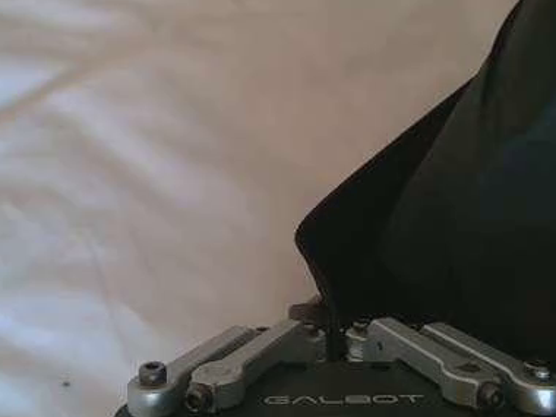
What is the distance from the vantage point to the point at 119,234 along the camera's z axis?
25.1 cm

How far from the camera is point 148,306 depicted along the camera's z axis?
0.235m

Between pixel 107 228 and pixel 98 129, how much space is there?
5.6cm

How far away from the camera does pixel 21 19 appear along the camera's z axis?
1.059ft

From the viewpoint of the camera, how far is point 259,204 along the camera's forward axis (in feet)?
0.844

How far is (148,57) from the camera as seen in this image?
1.002ft

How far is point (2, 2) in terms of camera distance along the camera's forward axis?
1.082ft

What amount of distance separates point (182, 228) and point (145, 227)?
0.016 metres

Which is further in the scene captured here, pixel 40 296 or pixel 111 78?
pixel 111 78

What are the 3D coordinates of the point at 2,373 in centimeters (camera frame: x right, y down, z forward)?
(-10.4, 6.2, 22.3)

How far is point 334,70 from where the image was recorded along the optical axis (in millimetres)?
296

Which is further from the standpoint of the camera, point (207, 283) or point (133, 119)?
point (133, 119)

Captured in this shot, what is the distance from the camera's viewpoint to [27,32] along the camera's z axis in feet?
1.041

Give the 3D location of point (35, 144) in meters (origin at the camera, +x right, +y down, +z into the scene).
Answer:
(-0.115, -0.031, 0.277)

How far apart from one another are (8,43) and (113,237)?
0.468ft

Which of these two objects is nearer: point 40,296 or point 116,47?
point 40,296

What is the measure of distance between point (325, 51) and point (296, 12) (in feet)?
0.114

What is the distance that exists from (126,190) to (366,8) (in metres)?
0.168

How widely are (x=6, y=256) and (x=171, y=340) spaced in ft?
0.267

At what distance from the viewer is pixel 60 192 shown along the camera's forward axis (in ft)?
0.860

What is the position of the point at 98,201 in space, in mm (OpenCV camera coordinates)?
(-80, -3, 260)
